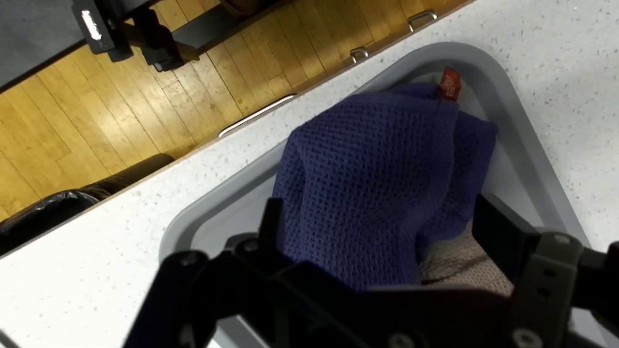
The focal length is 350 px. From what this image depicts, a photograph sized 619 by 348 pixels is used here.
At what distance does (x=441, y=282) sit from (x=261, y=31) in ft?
3.124

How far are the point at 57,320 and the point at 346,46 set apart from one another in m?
0.980

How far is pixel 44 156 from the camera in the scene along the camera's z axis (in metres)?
1.095

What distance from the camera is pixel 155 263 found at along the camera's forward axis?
290mm

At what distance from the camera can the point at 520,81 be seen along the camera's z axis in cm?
27.5

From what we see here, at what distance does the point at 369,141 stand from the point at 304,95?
0.077m

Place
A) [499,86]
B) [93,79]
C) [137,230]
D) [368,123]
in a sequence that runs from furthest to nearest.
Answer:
[93,79] > [137,230] > [499,86] > [368,123]

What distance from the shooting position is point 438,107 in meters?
0.217

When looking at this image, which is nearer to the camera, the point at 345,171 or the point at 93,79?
the point at 345,171

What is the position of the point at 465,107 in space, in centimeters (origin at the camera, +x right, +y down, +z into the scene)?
(11.9, -4.9, 27.4)

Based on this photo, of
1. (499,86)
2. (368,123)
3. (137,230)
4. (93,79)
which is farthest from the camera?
(93,79)

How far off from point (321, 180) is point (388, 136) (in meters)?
0.049

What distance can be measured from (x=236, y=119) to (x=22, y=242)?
62.5cm

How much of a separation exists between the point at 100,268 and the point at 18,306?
7.7 cm

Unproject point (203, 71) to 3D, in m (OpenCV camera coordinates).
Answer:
(-0.332, -0.300, 1.071)

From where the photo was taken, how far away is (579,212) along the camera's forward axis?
31.1 cm

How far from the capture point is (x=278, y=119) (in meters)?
0.268

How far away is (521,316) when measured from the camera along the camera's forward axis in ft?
0.245

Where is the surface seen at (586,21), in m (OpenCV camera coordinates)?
(0.207, -0.112, 0.267)

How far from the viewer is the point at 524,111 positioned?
10.35 inches

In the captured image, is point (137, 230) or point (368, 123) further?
point (137, 230)

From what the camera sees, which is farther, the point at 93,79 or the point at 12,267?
the point at 93,79

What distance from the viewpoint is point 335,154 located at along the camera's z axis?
0.215 m
